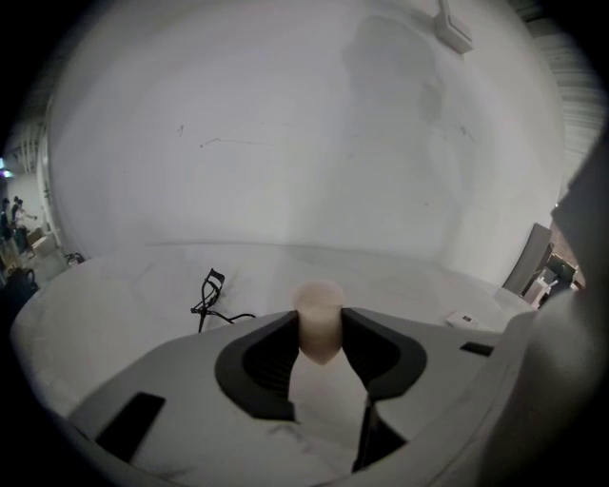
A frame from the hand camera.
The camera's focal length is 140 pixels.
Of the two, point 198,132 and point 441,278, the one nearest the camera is point 198,132.
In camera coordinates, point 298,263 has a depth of 21.5 centimeters.
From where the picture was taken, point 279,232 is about 25.1 centimeters away.
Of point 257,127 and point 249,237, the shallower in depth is point 257,127.
